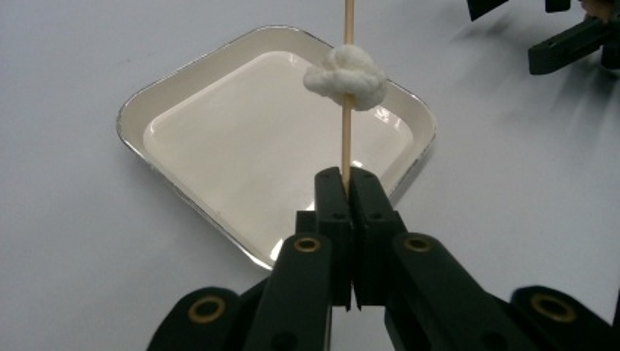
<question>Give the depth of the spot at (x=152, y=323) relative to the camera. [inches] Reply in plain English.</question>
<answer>The spot at (x=152, y=323) appears at a camera distance of 5.4 inches.</answer>
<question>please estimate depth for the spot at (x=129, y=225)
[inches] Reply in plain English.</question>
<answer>The spot at (x=129, y=225) is at a depth of 6.3 inches.</answer>
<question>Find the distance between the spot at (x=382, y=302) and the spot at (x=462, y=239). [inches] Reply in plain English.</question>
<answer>The actual distance between the spot at (x=382, y=302) and the spot at (x=462, y=239) is close to 4.9 inches.</answer>
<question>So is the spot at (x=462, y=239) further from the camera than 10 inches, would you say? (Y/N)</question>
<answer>N</answer>
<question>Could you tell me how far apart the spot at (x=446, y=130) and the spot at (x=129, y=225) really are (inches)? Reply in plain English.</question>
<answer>The 3D distance between the spot at (x=446, y=130) and the spot at (x=129, y=225) comes to 8.2 inches.</answer>
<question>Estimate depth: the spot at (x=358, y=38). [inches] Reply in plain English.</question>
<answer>Seen from the camera, the spot at (x=358, y=38) lies at a depth of 11.0 inches.</answer>
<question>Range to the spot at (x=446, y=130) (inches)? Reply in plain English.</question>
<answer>The spot at (x=446, y=130) has a depth from the camera of 8.9 inches.</answer>
